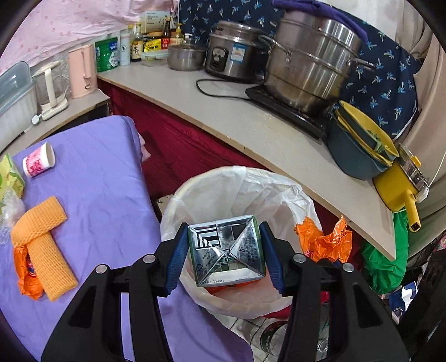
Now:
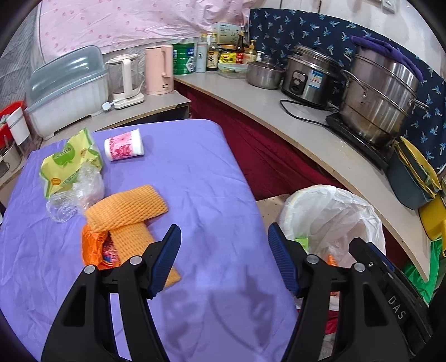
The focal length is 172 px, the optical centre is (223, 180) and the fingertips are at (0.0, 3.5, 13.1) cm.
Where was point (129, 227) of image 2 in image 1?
[37, 240]
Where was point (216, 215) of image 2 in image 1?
[105, 217]
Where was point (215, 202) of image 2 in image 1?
[105, 203]
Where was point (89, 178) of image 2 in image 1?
[10, 200]
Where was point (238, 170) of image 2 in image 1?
[133, 166]
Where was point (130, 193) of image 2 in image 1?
[38, 208]
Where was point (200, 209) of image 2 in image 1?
[91, 213]
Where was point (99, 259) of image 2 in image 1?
[25, 271]
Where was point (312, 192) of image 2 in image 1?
[212, 177]
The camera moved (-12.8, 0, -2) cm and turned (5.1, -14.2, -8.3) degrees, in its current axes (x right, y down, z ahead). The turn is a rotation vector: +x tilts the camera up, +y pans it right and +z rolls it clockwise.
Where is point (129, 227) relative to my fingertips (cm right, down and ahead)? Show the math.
Same point in image 1: (37, 240)
Lens distortion: too large to triangulate
Depth by eye ~ 21.2 cm
Right of the camera ~ -13.4 cm
Down from the camera ~ 6.7 cm
From the fingertips = (right, down, depth) - fingertips = (-13.4, 6.7, 21.2) - (0.0, 3.5, 13.1) = (-13.4, 3.2, 8.1) cm
Between the fingers? no
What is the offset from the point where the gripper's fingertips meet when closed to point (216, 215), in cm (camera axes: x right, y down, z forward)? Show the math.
Same point in image 1: (105, 217)
Lens distortion: too large to triangulate
Depth by eye ~ 28.3 cm
Right of the camera = (x - centre x) * depth / focal length = (216 - 223) * 28.3 / 172 = -1.2 cm
Down from the camera = (y - centre y) * depth / focal length = (215 - 180) * 28.3 / 172 = 5.8 cm
From the fingertips = (right, down, depth) - fingertips = (-1.2, 5.8, 28.3) - (0.0, 3.5, 13.1) = (-1.2, 2.3, 15.2) cm
Between the fingers? no
